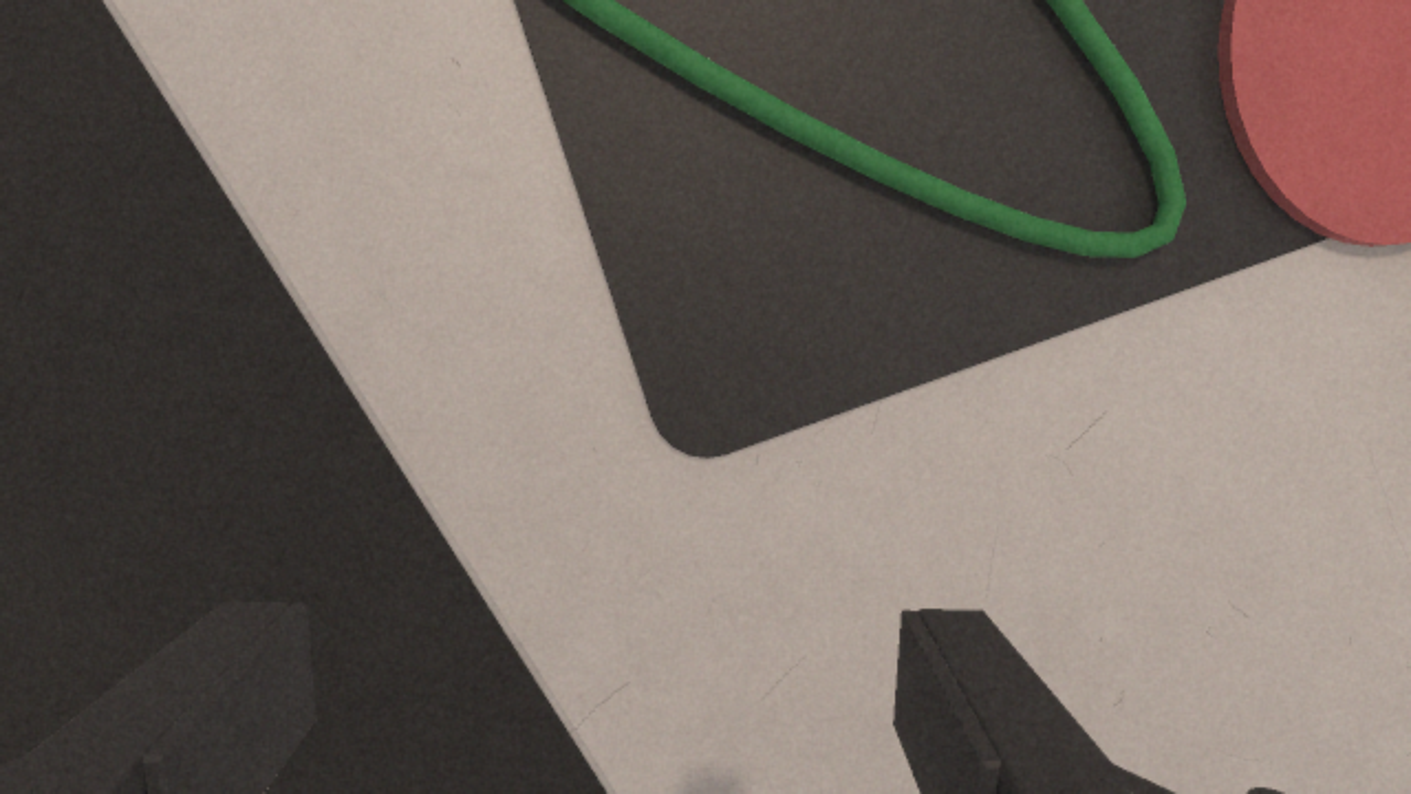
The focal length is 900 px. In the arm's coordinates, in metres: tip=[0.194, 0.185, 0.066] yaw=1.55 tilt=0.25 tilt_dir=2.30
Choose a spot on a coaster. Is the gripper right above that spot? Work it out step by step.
Coaster: at (1323, 111)
Where the gripper would land: (573, 555)
Error right in the picture ≈ 0.181 m
Error up in the picture ≈ 0.106 m
Picture right, in the arm's axes = (cos(yaw), sin(yaw)) = (cos(1.55), sin(1.55)) = (0.021, 1.000)
Picture up, in the arm's axes = (-sin(yaw), cos(yaw)) = (-1.000, 0.021)
Move = error right × picture right + error up × picture up = 0.181 × (0.021, 1.000) + 0.106 × (-1.000, 0.021) = (-0.102, 0.183) m
Target = tip + move = (0.194, 0.185) + (-0.102, 0.183) = (0.092, 0.368) m
Length of the move = √((-0.102)² + 0.183²) = 0.210 m
Lined up (within 0.02 m)? 0.210 ≥ 0.02, so no
